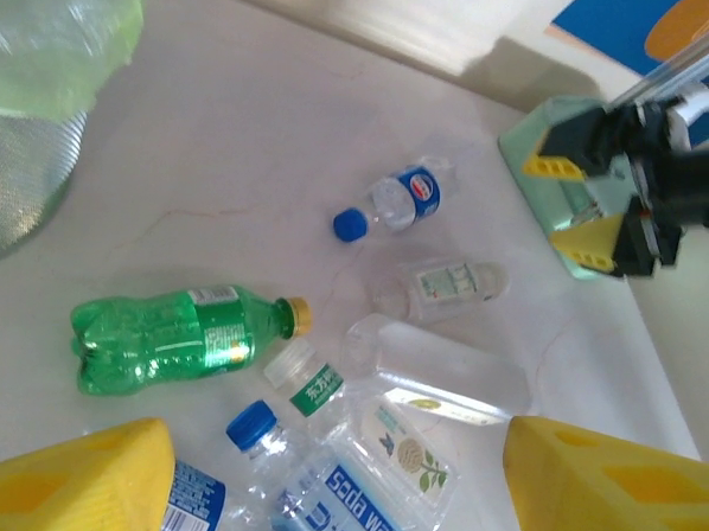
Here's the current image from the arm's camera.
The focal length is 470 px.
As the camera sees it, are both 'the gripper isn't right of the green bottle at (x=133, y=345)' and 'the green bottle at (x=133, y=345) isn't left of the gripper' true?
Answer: No.
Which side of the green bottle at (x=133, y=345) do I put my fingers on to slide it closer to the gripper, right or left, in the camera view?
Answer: Left.
